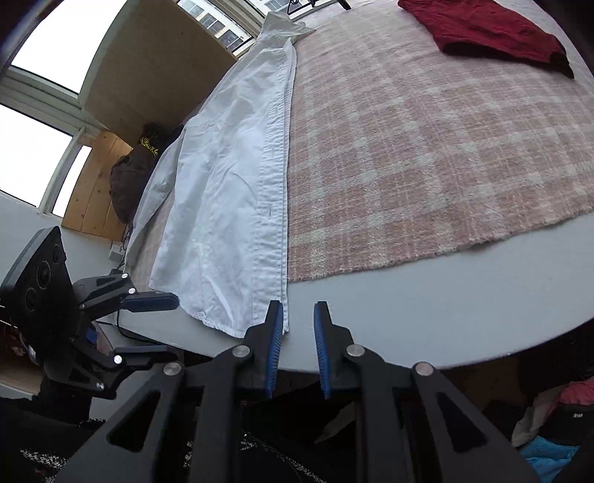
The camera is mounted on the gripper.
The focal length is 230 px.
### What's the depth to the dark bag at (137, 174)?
Estimated at 19 inches.

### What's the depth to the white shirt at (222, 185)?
Estimated at 10 inches.

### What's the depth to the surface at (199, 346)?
Estimated at 9 inches.

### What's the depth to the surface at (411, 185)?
Estimated at 5 inches.

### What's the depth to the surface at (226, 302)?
Estimated at 8 inches.

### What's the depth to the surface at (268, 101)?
Estimated at 10 inches.

